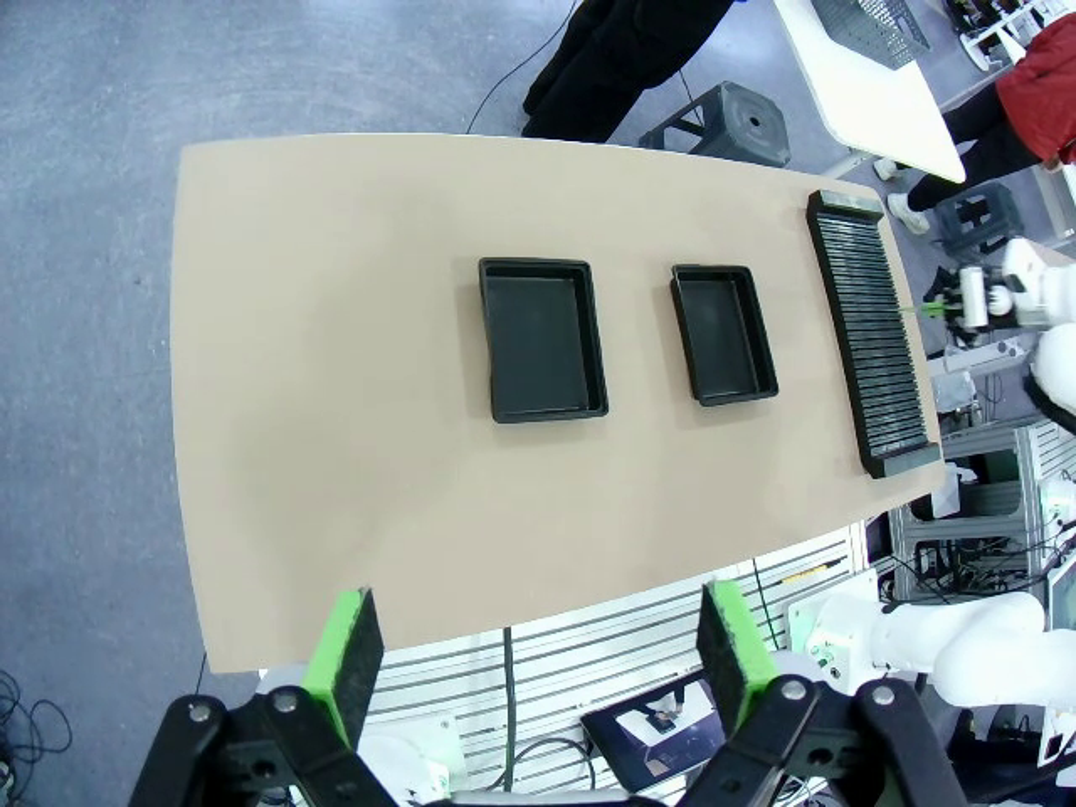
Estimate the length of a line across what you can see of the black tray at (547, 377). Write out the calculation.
Real span ~ 18.7 cm
Opposite edges: (536, 259), (551, 418)
Apparent span = sqrt((551 - 536)**2 + (418 - 259)**2) = 160 px
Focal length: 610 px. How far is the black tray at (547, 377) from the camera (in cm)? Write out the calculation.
Distance from the camera = focal length * real span / apparent span = 610 * 18.7 / 160 = 71.3 cm
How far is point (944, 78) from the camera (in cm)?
312.3
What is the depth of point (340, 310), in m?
0.630
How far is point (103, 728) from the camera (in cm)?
108.4
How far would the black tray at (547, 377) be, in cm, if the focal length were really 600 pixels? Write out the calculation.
Distance from the camera = focal length * real span / apparent span = 600 * 18.7 / 160 = 70.1 cm
